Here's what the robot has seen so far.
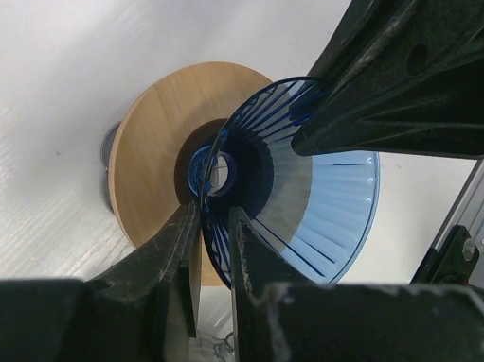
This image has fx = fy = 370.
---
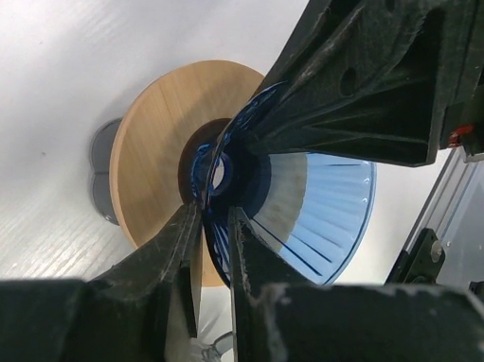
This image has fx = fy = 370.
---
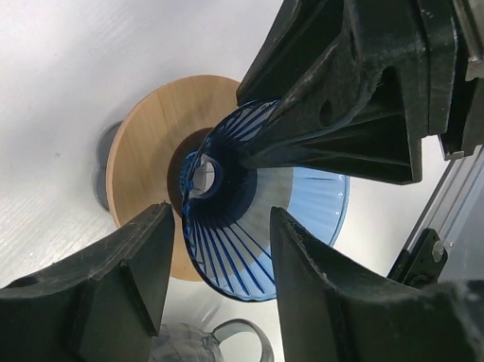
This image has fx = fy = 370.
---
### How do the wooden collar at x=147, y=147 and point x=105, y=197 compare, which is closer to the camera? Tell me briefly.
The wooden collar at x=147, y=147 is closer to the camera.

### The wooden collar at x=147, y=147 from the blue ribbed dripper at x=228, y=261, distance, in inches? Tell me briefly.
Straight line: 2.8 inches.

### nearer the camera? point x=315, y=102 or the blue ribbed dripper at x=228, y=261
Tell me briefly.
Pretty sure it's point x=315, y=102.

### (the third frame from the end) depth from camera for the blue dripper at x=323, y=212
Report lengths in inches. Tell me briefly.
7.4 inches or so.

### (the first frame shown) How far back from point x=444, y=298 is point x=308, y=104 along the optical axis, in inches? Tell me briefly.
My estimate is 4.9 inches.

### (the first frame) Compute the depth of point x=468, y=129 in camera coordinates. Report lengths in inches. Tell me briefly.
That's 4.9 inches.

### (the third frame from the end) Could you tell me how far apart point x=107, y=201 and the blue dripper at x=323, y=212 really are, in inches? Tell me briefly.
Roughly 5.9 inches.

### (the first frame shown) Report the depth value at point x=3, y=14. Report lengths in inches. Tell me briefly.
It's roughly 8.4 inches from the lens.

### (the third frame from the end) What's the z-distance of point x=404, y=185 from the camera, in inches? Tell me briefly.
The depth is 16.8 inches.

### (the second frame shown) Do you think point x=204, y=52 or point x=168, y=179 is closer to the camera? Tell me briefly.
Going with point x=168, y=179.

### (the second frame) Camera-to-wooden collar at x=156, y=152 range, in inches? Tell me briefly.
It's 6.7 inches away.

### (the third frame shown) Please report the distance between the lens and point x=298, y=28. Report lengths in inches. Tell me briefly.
Looks like 5.5 inches.

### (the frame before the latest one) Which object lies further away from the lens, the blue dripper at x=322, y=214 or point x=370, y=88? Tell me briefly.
It's the blue dripper at x=322, y=214.

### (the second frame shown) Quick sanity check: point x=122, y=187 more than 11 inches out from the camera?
Nope

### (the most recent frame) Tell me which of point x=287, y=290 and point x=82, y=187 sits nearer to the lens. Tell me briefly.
It's point x=287, y=290.

